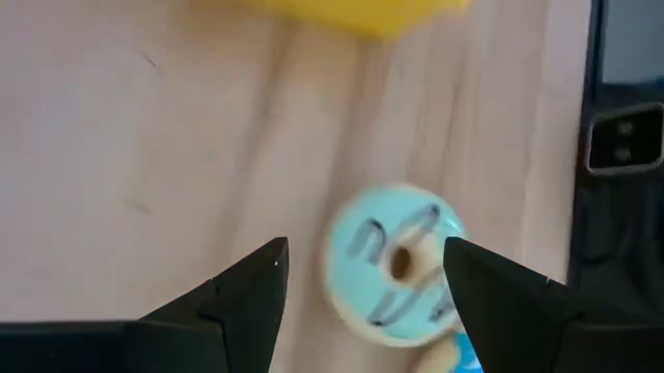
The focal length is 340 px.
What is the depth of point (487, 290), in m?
0.081
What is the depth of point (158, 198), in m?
0.168
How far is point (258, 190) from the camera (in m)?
0.184
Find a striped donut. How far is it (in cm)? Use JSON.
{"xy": [397, 263], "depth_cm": 17.7}
